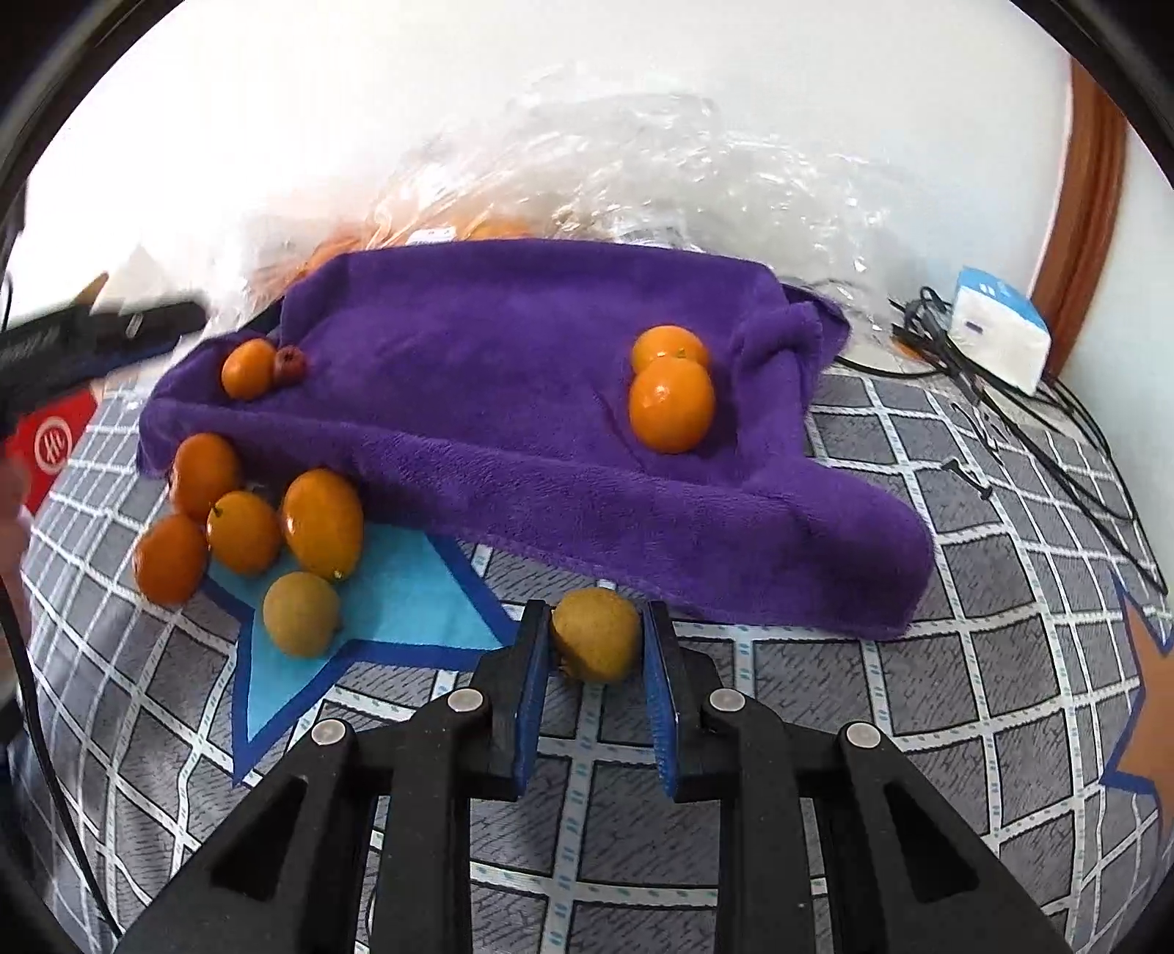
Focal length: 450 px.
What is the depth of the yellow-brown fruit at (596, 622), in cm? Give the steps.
Actual size ≈ 2.4 cm
Edge pixels: (596, 586), (596, 682)
Apparent size = 682 - 586 = 96 px
Distance from the camera = focal length × actual size / apparent size = 450 × 2.4 / 96 = 11.2 cm
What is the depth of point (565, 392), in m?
0.198
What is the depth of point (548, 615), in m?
0.108
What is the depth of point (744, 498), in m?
0.114
